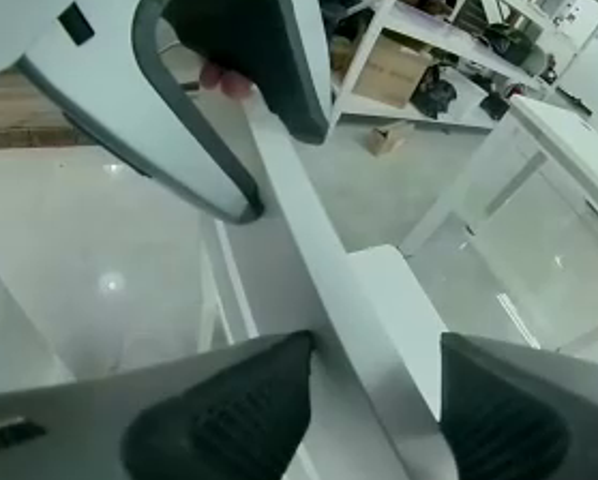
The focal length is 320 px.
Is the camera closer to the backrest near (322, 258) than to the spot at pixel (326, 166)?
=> yes
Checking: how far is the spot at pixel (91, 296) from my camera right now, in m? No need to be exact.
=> Looks like 0.89 m.
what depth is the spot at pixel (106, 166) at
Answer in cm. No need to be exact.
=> Looks like 113 cm.
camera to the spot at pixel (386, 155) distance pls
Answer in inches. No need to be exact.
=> Its depth is about 67 in.
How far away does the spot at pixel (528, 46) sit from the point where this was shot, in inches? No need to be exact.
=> Around 71 in.
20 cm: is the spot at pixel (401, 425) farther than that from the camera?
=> no
